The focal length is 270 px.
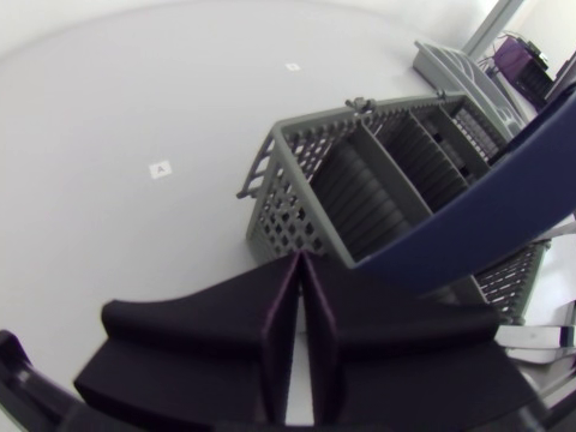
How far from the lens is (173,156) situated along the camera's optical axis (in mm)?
223

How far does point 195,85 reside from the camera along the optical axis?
0.885 feet

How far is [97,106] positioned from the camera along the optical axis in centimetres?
22.3

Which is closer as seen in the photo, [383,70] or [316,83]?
[316,83]

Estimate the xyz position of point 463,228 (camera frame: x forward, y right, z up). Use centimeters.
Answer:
(5.9, 4.4, -0.4)

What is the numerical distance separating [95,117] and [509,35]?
5.406ft

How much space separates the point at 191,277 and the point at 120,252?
0.059 m

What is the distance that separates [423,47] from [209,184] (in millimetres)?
482

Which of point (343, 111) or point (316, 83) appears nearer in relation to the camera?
point (343, 111)

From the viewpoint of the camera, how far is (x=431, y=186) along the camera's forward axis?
0.558 ft

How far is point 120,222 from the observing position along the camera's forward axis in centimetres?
18.5

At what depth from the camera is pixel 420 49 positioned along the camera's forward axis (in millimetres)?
415

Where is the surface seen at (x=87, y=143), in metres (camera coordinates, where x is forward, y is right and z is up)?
(0.203, -0.195, 0.065)

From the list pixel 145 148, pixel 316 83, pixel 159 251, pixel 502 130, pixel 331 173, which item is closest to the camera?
pixel 331 173

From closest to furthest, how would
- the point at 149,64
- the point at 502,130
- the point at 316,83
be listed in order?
1. the point at 149,64
2. the point at 316,83
3. the point at 502,130

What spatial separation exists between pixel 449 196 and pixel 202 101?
0.822 feet

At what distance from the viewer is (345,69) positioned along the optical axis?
0.370 m

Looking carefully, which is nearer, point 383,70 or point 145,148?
point 145,148

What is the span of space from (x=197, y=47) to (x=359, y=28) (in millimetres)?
390

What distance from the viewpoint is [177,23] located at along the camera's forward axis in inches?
12.83

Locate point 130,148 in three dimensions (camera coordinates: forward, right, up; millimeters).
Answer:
(215, -146, 59)

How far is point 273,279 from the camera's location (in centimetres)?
7.5

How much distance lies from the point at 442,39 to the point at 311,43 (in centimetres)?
97.1
